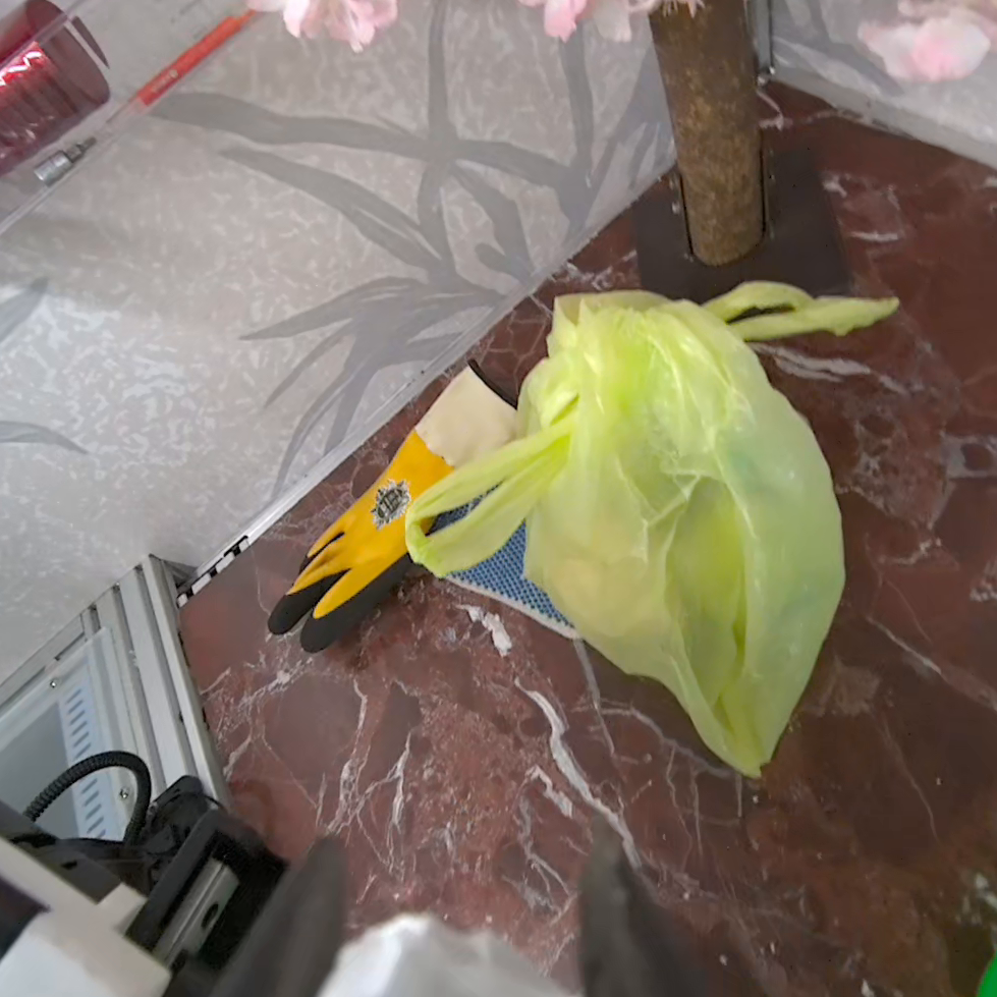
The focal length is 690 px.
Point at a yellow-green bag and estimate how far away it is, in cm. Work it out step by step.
Pixel: (665, 479)
Endpoints: (545, 358), (841, 551)
Apparent size = √((841 − 545)² + (551 − 358)²) = 353 px
True size ≈ 16.8 cm
Distance = focal length × true size ÷ apparent size = 690 × 16.8 ÷ 353 = 32.8 cm
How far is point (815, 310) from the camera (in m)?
0.35
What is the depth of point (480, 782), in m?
0.45
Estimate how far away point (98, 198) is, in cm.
47.4
